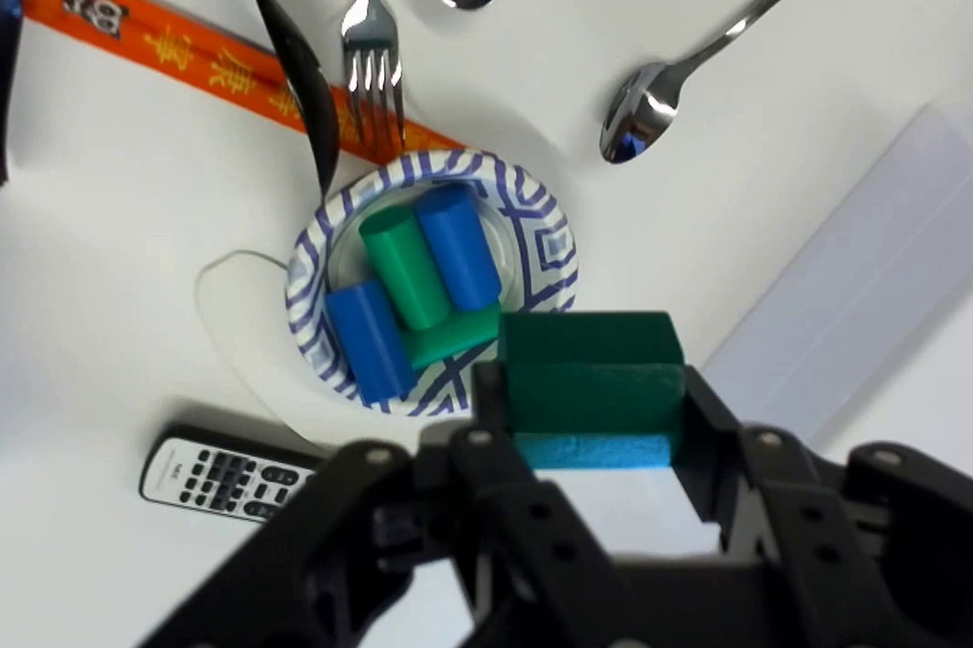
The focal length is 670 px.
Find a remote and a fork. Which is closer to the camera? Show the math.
Remote: at (223, 475), depth: about 37.2 cm
Fork: at (370, 60), depth: about 29.9 cm
Comparison: 29.9 < 37.2
Closer: fork
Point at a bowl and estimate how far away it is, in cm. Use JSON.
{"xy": [525, 221], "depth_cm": 34.1}
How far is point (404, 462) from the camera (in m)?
0.118
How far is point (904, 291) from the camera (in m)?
0.367
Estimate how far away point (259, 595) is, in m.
0.087
